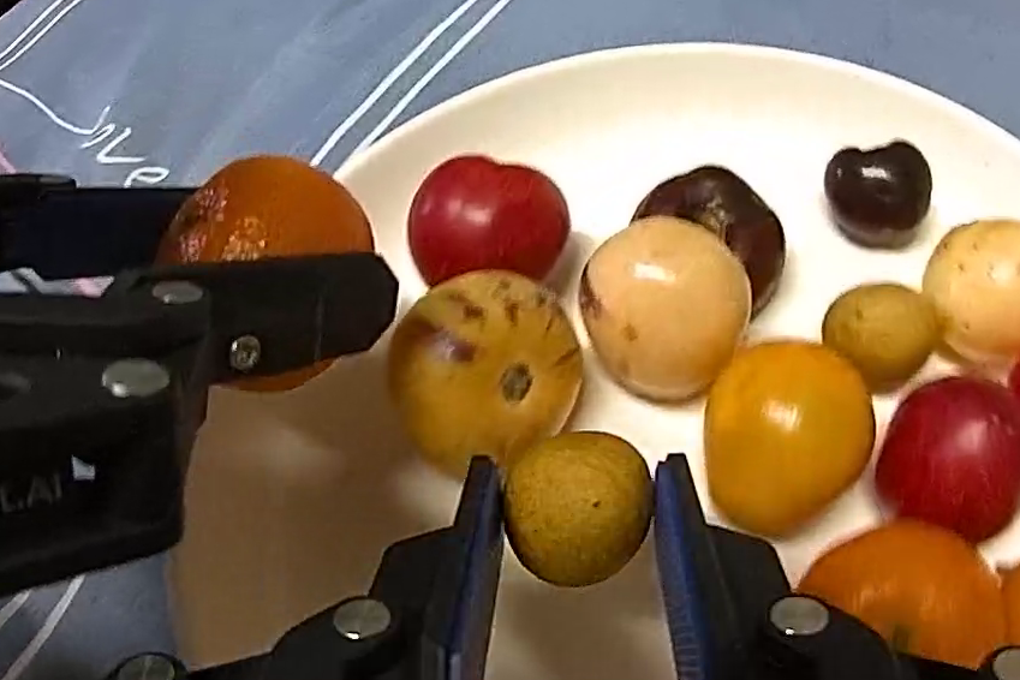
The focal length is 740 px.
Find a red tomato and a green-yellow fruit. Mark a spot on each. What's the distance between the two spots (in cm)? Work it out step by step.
Red tomato: pixel (482, 214), depth ~ 17.8 cm
Green-yellow fruit: pixel (576, 490), depth ~ 11.1 cm
Difference in the image plane ~ 5.5 cm
Depth difference = 17.8 - 11.1 = 6.7 cm
Straight-line distance = sqrt(difference in the image plane**2 + depth difference**2) = sqrt(5.5**2 + 6.7**2) = 8.7 cm
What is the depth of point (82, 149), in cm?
27.1
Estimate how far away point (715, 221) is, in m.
0.189
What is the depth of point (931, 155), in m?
0.203
